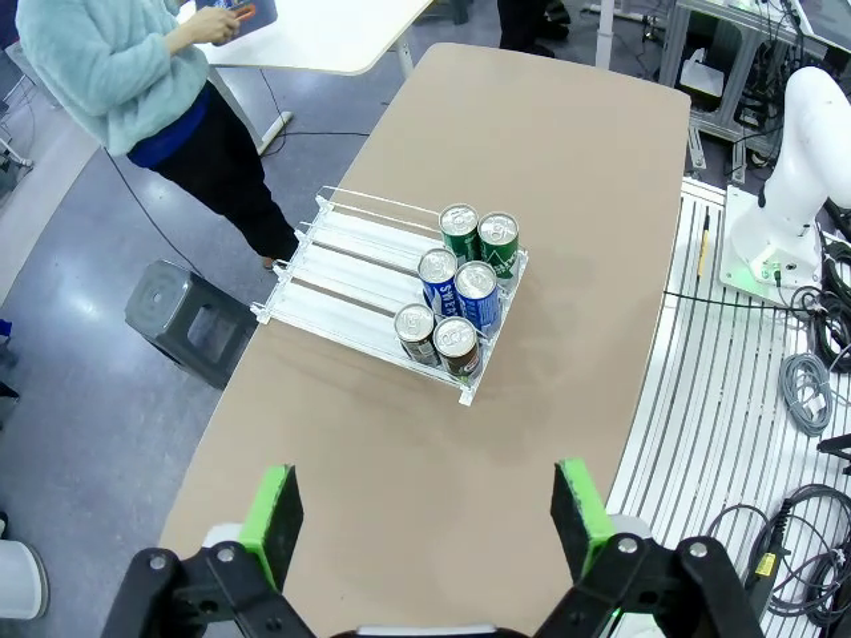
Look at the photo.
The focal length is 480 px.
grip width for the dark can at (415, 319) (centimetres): 4
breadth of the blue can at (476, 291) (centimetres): 5
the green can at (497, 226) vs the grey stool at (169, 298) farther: grey stool
